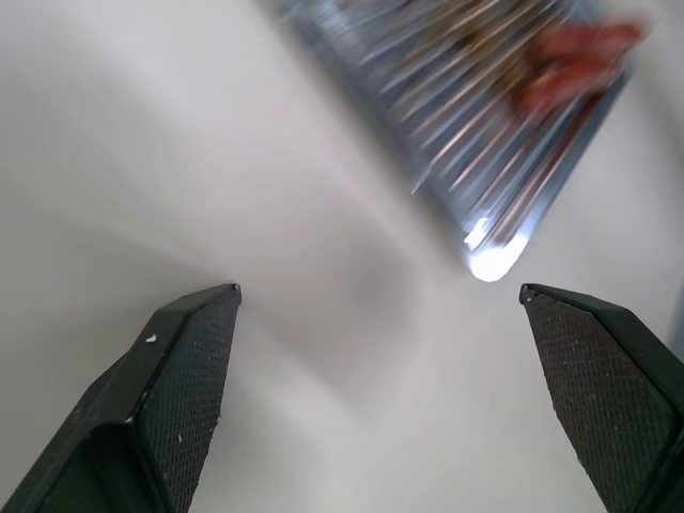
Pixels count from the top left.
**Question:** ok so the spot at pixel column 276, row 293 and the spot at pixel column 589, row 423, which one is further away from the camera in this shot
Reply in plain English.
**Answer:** Between the spot at pixel column 276, row 293 and the spot at pixel column 589, row 423, the object deeper in the scene is the spot at pixel column 276, row 293.

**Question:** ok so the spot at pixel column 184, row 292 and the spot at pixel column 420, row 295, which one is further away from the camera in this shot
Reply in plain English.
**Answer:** Between the spot at pixel column 184, row 292 and the spot at pixel column 420, row 295, the object deeper in the scene is the spot at pixel column 420, row 295.

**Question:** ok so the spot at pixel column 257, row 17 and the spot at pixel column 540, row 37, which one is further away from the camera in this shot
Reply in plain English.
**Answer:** Between the spot at pixel column 257, row 17 and the spot at pixel column 540, row 37, the object deeper in the scene is the spot at pixel column 540, row 37.

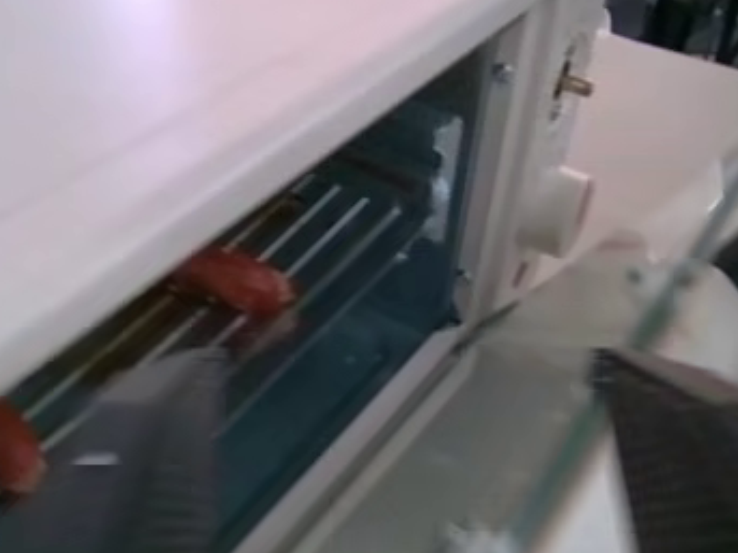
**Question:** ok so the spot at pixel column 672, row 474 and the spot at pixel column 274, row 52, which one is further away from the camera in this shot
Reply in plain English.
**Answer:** Between the spot at pixel column 672, row 474 and the spot at pixel column 274, row 52, the object deeper in the scene is the spot at pixel column 274, row 52.

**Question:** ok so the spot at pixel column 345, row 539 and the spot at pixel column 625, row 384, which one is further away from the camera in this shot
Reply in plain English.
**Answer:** Between the spot at pixel column 345, row 539 and the spot at pixel column 625, row 384, the object deeper in the scene is the spot at pixel column 345, row 539.

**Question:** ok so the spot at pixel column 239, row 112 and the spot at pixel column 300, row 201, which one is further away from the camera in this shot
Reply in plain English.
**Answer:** Between the spot at pixel column 239, row 112 and the spot at pixel column 300, row 201, the object deeper in the scene is the spot at pixel column 300, row 201.

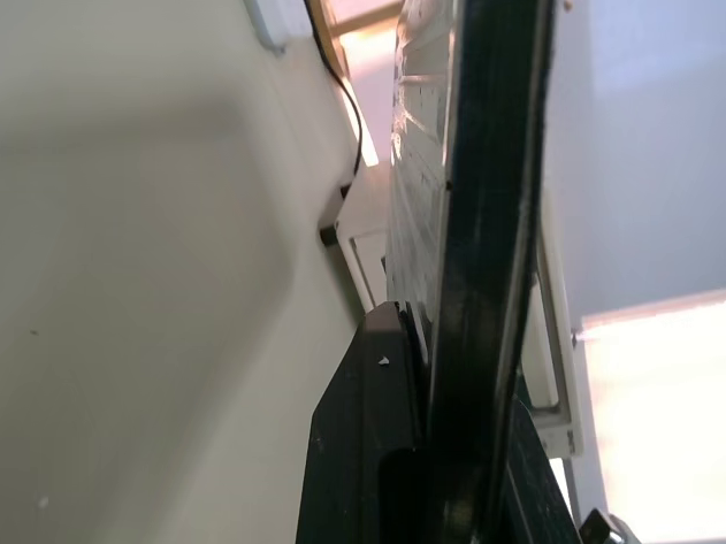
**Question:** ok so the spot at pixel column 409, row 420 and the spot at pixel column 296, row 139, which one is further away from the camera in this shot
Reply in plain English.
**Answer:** Between the spot at pixel column 409, row 420 and the spot at pixel column 296, row 139, the object deeper in the scene is the spot at pixel column 296, row 139.

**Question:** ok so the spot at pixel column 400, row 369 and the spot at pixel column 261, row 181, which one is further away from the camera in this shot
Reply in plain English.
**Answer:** Between the spot at pixel column 400, row 369 and the spot at pixel column 261, row 181, the object deeper in the scene is the spot at pixel column 261, row 181.

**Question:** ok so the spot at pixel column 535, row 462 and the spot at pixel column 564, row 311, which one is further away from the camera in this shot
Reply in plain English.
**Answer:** Between the spot at pixel column 535, row 462 and the spot at pixel column 564, row 311, the object deeper in the scene is the spot at pixel column 564, row 311.

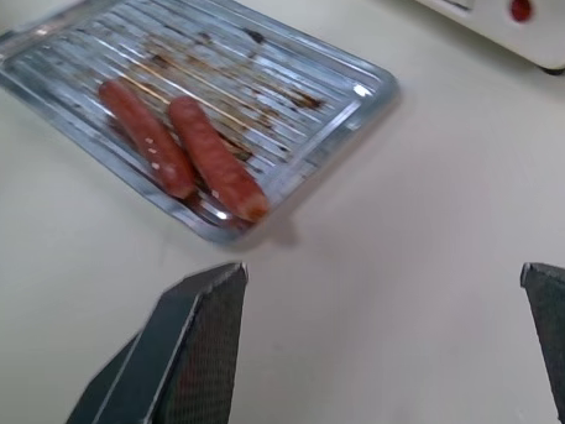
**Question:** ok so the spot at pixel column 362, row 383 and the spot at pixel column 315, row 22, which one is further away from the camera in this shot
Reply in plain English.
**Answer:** Between the spot at pixel column 362, row 383 and the spot at pixel column 315, row 22, the object deeper in the scene is the spot at pixel column 315, row 22.

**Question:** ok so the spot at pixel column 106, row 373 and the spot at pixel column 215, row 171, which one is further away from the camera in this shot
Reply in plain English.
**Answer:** Between the spot at pixel column 106, row 373 and the spot at pixel column 215, row 171, the object deeper in the scene is the spot at pixel column 215, row 171.

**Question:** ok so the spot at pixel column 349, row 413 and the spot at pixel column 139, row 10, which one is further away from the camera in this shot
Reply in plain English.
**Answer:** Between the spot at pixel column 349, row 413 and the spot at pixel column 139, row 10, the object deeper in the scene is the spot at pixel column 139, row 10.

